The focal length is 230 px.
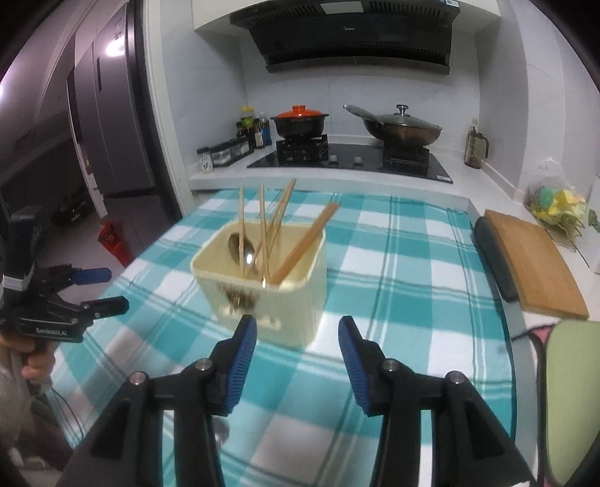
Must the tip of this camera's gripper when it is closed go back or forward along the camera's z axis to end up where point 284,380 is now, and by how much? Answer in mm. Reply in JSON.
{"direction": "forward", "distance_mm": 139}

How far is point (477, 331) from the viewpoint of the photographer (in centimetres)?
26.7

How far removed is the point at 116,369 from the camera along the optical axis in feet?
0.892

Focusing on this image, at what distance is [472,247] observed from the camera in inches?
16.80

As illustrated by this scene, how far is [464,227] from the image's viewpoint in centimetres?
48.7

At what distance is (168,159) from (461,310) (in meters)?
0.996

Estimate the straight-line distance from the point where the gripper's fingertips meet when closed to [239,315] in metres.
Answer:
0.179

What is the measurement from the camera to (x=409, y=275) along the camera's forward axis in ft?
1.263

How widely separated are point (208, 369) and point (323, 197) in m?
0.629

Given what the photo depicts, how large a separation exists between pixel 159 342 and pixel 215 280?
0.624 feet

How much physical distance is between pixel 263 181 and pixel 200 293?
464 millimetres

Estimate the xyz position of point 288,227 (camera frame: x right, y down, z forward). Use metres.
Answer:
(-0.010, -0.045, 0.330)

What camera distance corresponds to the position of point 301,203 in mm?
645

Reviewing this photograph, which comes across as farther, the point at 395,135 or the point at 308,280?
the point at 395,135

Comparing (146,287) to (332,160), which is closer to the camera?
(146,287)

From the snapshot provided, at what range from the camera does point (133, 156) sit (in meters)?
0.791

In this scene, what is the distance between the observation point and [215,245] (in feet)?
1.062

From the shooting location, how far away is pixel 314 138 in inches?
34.37

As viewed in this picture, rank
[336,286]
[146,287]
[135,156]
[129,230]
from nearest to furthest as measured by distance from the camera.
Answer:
[336,286] < [146,287] < [135,156] < [129,230]

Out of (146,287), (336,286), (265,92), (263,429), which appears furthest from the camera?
(265,92)

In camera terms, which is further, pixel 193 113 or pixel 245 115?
pixel 245 115

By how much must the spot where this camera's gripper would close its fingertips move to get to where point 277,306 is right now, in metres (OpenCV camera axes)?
(-0.022, 0.016, 0.121)

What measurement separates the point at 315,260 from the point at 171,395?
8.30 inches

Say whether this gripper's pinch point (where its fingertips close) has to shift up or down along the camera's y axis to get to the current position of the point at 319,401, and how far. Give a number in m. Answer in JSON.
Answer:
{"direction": "down", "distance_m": 0.136}

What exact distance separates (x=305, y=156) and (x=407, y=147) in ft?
1.306

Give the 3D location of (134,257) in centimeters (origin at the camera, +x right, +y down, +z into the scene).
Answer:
(-123.2, -1.0, 145.1)

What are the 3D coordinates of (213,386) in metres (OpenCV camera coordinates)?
(-0.030, 0.046, 0.071)
